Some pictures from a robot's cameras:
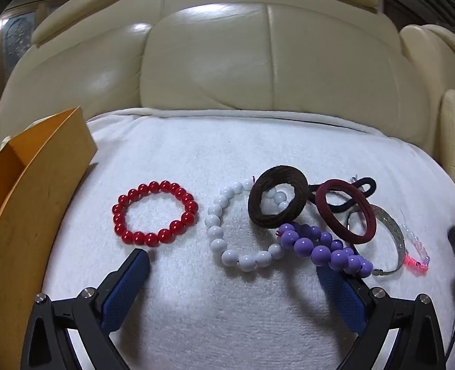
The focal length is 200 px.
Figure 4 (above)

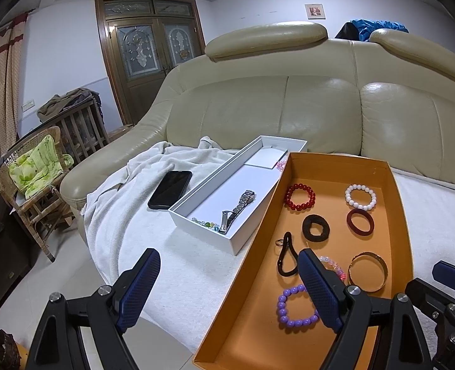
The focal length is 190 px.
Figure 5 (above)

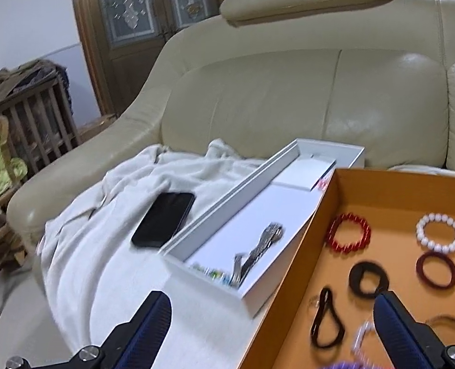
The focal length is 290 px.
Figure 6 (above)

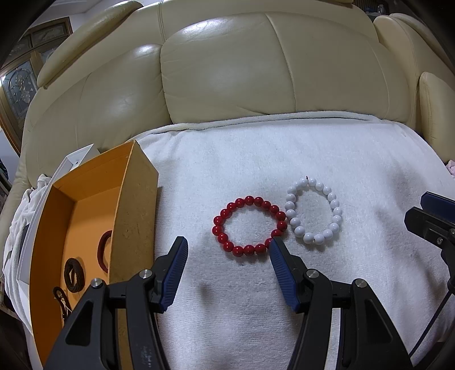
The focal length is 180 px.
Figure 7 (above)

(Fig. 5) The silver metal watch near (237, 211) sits 335 millimeters from the camera.
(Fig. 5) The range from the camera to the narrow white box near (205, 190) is 389 millimeters.
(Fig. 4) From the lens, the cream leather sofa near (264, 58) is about 241 millimeters away.
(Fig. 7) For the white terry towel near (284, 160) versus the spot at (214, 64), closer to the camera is the white terry towel near (284, 160).
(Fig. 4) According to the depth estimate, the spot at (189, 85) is 271 millimeters from the camera.
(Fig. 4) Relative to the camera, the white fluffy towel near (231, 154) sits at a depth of 177 millimeters.
